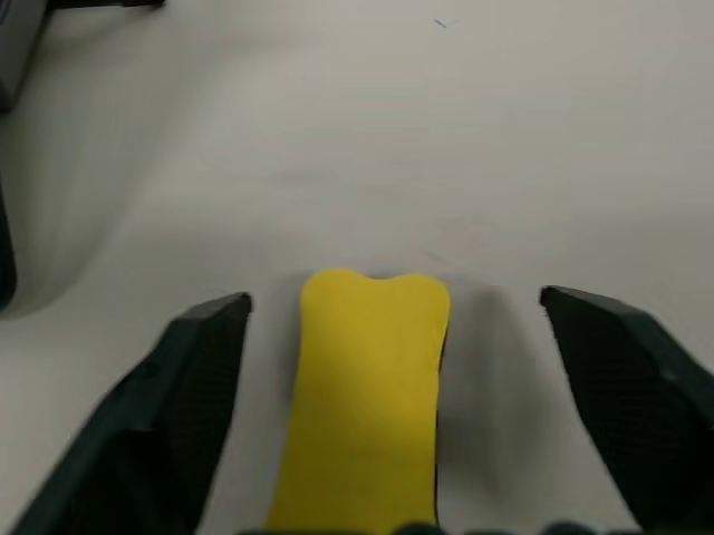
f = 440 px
**please estimate depth for the point at (368, 390)
Give it in cm. Format: JSON**
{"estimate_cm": 9.2}

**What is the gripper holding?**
Nothing; its fingers are open

**I need the actual distance from the spot at (291, 468) to the spot at (413, 251), not the on-screen one. Give it in cm. Format: JSON**
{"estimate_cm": 6.5}

**depth from camera for the spot at (320, 176)
Give it in cm. Format: JSON**
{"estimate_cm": 13.6}

**Nearer to camera: the spot at (502, 249), or the spot at (291, 468)? Format: JSON**
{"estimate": "spot at (291, 468)"}

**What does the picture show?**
A yellow object with a notched, rounded end lies on a pale surface between two dark gripper fingers, with parts of dark objects at the left edge.

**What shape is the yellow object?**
Long, with a two-lobed rounded end

